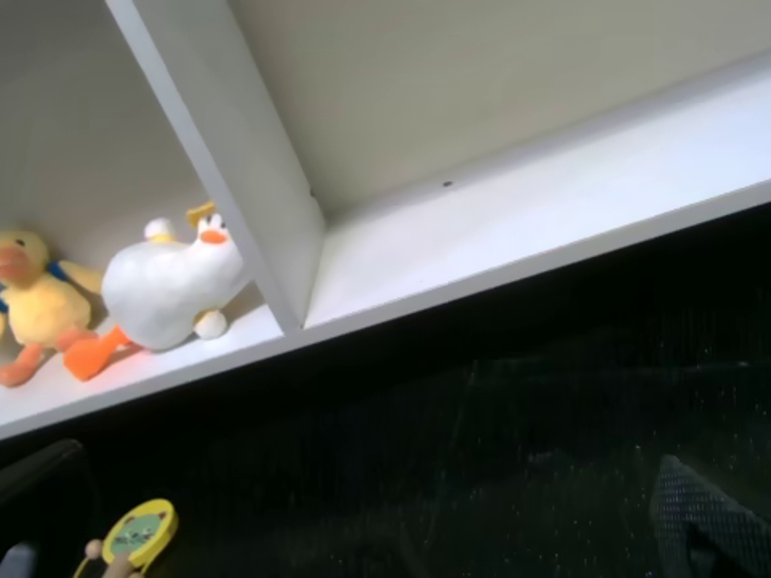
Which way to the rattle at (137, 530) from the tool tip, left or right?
Left

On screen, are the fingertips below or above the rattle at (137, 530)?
Above

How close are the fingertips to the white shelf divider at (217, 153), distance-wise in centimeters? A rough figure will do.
23 centimeters

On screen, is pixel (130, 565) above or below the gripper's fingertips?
Below

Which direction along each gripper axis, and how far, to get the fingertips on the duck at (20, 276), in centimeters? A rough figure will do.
Left 28 centimeters, then down 12 centimeters, then forward 32 centimeters

